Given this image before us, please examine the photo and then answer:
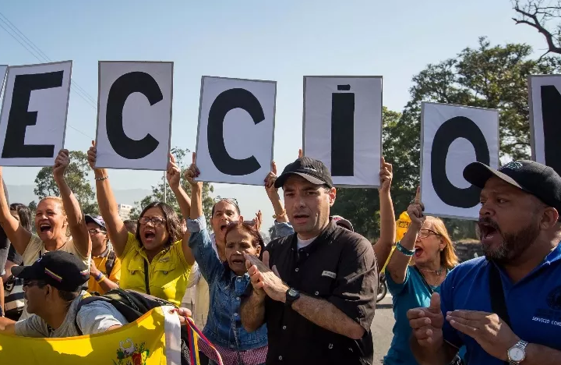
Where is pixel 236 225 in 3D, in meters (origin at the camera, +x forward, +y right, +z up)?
(3.70, -0.31, -0.30)

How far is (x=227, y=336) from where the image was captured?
3.70 meters

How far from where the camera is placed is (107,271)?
5.64m

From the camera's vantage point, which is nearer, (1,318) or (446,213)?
(1,318)

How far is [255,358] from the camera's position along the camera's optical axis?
3.65 m

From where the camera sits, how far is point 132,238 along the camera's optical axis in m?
4.60

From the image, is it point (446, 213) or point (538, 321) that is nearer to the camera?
point (538, 321)

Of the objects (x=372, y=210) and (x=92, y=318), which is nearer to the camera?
(x=92, y=318)

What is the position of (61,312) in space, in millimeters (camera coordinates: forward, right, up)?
(2990, -1268, -752)

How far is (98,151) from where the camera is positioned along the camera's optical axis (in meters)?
4.50

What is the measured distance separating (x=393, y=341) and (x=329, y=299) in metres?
1.21

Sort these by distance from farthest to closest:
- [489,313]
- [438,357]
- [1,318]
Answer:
[1,318], [438,357], [489,313]

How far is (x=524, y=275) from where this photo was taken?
7.50ft

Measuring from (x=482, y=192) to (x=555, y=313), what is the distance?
22.2 inches

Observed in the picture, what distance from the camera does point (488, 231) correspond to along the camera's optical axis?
2.37 metres

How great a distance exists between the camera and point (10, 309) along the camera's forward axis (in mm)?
5593

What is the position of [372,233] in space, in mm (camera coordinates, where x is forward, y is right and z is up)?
(48478, 7868, -4493)

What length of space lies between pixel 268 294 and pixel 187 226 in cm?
139

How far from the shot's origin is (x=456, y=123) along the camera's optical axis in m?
4.62

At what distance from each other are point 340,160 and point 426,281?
1.22 m

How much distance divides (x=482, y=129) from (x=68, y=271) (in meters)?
3.40

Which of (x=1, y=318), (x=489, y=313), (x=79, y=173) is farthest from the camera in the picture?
(x=79, y=173)

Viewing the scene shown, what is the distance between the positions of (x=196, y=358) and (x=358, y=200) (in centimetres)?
4816
